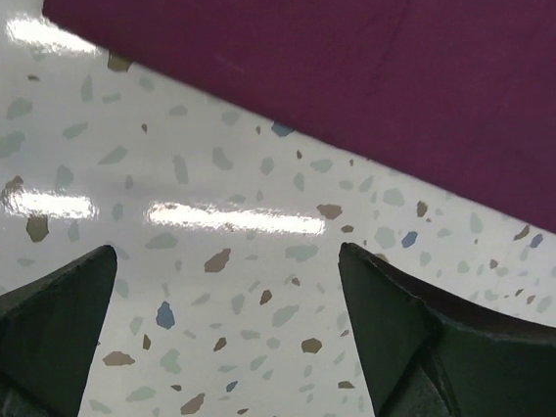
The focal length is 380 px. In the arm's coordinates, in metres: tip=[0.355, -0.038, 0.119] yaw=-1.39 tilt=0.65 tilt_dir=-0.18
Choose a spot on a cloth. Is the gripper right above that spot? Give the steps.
Cloth: at (409, 57)
Going straight down, the gripper lands at: (192, 185)
Error right in the picture ~ 0.149 m
Error up in the picture ~ 0.083 m
Picture right, in the arm's axes = (cos(yaw), sin(yaw)) = (cos(-1.39), sin(-1.39)) = (0.180, -0.984)
Picture up, in the arm's axes = (-sin(yaw), cos(yaw)) = (0.984, 0.180)
Move = error right * picture right + error up * picture up = 0.149 * (0.180, -0.984) + 0.083 * (0.984, 0.180) = (0.108, -0.132) m
New position = tip + move = (0.355, -0.038) + (0.108, -0.132) = (0.463, -0.170) m
Distance to move = sqrt(0.108**2 + (-0.132)**2) = 0.171 m
Lined up (within 0.02 m)? 0.171 >= 0.02, so no
